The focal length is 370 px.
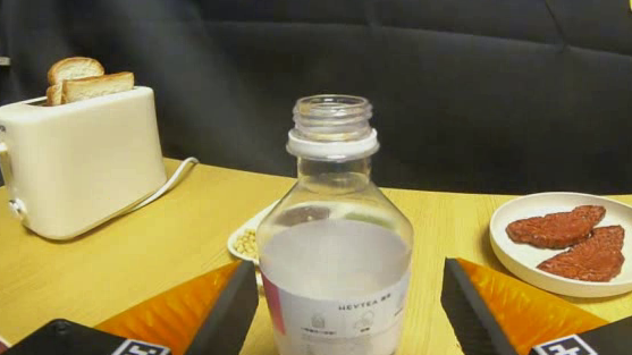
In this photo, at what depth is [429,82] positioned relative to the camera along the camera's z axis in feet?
1.717

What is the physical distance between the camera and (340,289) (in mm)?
119

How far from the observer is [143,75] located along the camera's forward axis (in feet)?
2.175

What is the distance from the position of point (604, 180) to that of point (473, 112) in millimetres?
286

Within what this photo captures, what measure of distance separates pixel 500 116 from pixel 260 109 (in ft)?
1.294

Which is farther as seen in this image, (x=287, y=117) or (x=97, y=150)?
(x=287, y=117)

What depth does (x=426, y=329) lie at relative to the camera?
224 mm

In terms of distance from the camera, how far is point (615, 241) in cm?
28.5

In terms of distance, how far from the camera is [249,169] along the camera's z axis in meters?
0.669

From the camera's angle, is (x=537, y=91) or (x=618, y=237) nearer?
(x=618, y=237)

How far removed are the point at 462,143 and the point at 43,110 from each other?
565 millimetres

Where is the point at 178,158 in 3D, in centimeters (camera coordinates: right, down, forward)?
(-27.3, -3.5, 70.5)

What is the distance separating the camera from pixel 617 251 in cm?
27.1

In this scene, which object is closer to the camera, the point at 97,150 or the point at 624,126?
the point at 97,150

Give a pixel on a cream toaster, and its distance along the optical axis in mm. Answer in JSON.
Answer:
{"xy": [79, 159], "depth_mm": 348}

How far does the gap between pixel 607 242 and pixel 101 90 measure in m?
0.588

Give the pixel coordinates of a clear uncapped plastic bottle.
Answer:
(334, 259)

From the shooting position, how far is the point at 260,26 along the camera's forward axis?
1.845 feet

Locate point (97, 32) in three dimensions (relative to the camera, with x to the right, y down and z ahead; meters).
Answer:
(-0.500, -0.336, 0.663)

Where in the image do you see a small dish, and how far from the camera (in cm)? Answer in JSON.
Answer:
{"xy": [246, 241], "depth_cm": 35.9}
